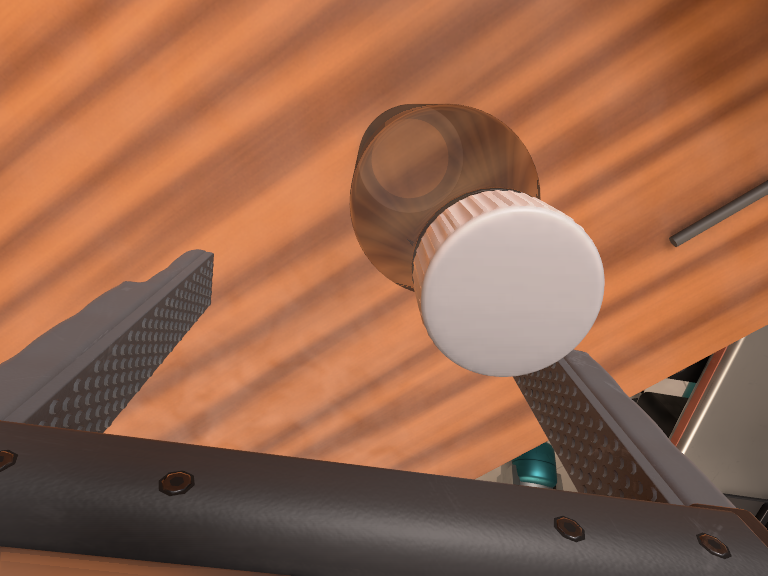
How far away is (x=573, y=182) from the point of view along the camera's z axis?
12.13 inches

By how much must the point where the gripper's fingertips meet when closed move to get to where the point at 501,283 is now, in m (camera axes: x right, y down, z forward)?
(0.031, -0.007, -0.124)

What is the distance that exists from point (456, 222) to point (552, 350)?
1.22 inches

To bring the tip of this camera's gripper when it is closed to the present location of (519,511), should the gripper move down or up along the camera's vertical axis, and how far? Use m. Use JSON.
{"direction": "down", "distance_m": 0.029}

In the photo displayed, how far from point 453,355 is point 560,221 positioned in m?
0.031

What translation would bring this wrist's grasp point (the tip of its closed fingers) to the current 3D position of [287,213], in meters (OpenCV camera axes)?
(-0.054, -0.055, 0.102)

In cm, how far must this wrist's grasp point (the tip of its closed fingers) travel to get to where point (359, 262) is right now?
11.8

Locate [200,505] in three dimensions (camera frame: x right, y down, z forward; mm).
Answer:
(-25, 29, 64)

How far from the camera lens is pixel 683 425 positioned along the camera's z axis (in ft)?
1.647

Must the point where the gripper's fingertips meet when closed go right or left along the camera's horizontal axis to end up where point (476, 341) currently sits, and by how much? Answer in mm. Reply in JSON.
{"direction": "right", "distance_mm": 27}

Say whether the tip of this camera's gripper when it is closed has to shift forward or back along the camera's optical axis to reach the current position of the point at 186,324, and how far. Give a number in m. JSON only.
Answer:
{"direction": "back", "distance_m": 0.035}

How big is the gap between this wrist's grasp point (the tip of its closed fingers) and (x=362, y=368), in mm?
156

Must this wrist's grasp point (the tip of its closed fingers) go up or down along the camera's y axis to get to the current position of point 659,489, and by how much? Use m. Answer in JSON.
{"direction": "down", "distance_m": 0.038}

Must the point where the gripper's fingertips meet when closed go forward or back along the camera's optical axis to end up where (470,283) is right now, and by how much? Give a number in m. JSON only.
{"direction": "back", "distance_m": 0.124}

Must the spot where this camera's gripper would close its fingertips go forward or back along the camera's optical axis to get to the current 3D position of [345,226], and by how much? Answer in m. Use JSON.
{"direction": "forward", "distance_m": 0.106}

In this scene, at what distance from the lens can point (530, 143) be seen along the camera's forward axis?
0.978 ft

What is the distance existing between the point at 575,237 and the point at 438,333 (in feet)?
0.096

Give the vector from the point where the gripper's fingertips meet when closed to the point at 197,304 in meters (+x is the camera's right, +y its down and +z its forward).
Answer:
(-0.064, 0.000, -0.022)

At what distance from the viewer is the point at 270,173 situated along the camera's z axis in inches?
11.81

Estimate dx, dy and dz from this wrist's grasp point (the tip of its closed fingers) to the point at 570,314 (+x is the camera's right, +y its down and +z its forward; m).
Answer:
(0.044, -0.001, -0.121)
